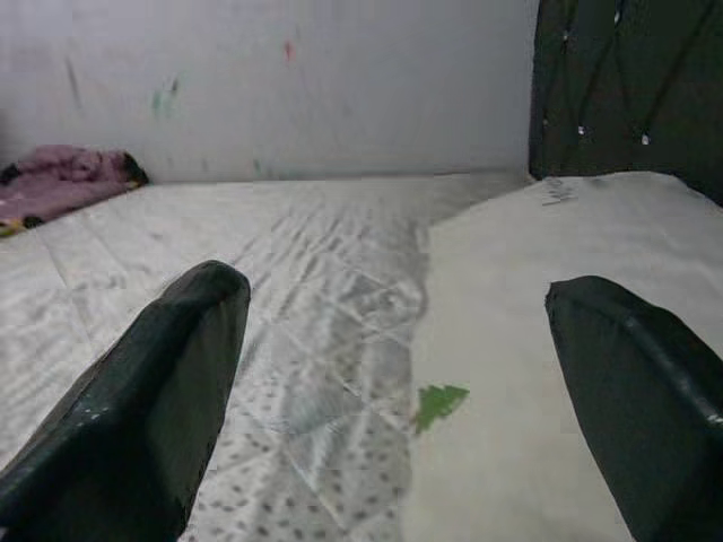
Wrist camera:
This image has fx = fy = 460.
Depth check: which is nearer the camera, pixel (681, 200) or pixel (49, 394)? pixel (681, 200)
Depth check: which is nearer the camera, pixel (404, 330) or pixel (353, 265)? pixel (404, 330)
Depth check: which is nearer the camera, pixel (404, 407) or pixel (271, 357)? pixel (404, 407)
What depth would a depth sensor at the camera report for pixel (112, 300)? Use mm. 691 mm
Estimate the distance that separates pixel (404, 330) and pixel (353, 265). Use mm. 223 mm
